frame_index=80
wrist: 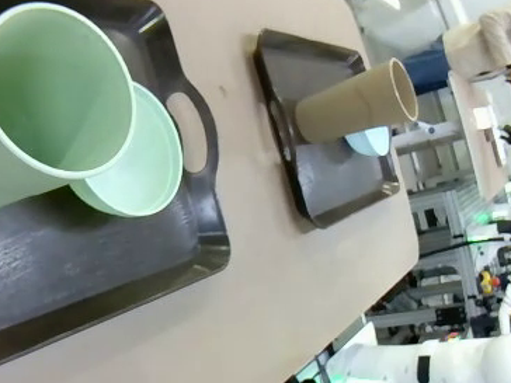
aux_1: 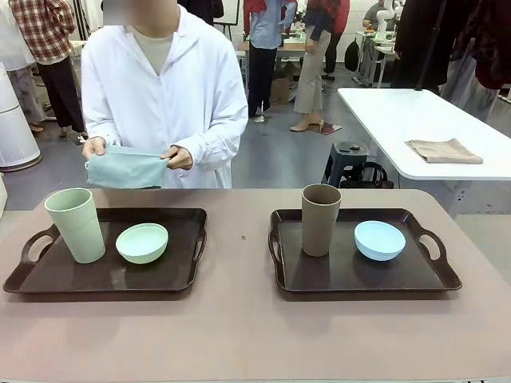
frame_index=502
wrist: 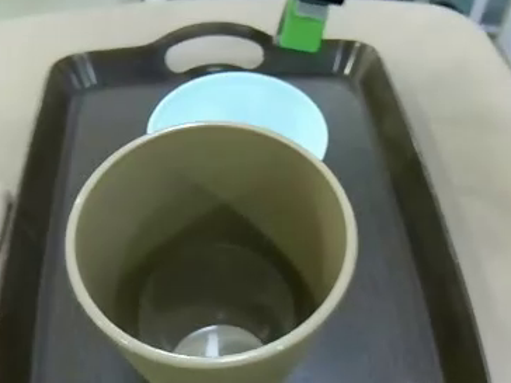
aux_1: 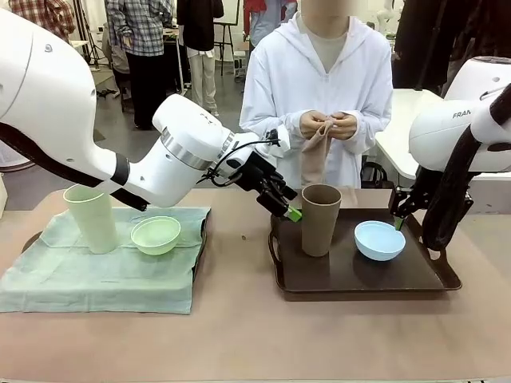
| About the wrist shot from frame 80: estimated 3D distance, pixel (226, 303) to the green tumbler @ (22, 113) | 0.313 m. |
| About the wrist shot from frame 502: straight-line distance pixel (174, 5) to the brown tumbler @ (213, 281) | 0.378 m. |
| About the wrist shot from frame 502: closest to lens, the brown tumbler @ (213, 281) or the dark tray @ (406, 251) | The brown tumbler. |
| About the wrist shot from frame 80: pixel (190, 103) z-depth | 0.557 m. |
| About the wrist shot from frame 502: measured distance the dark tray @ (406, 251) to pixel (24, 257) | 0.256 m. |
